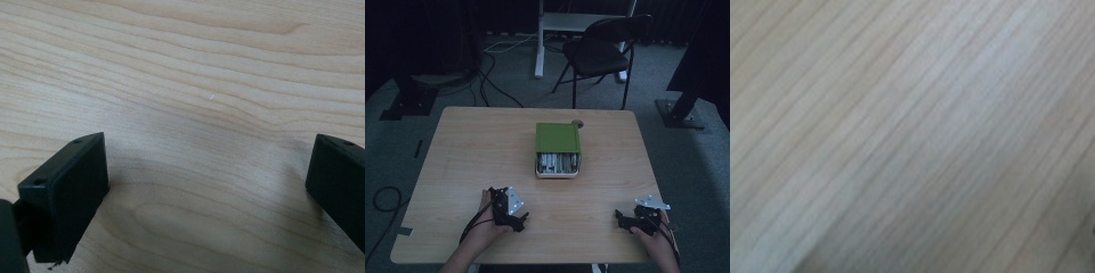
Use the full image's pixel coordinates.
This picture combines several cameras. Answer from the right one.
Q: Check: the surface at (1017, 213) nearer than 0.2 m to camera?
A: yes
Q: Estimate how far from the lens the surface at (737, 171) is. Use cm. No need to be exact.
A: 13 cm
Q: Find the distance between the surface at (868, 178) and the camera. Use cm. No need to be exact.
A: 12 cm
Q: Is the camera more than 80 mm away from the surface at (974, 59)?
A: yes
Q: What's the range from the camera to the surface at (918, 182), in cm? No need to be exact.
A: 12 cm
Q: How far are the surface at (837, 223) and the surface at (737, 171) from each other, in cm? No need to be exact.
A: 4 cm
